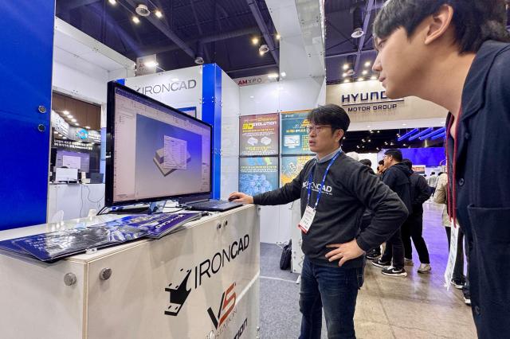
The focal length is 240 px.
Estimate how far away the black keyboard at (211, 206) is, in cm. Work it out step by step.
Edge pixels: (189, 204), (241, 206)
Real size ≈ 26.2 cm
Size in the image = √((241 − 189)² + (206 − 204)²) = 52 px
Distance = focal length × real size / size in the image = 240 × 26.2 / 52 = 120.9 cm
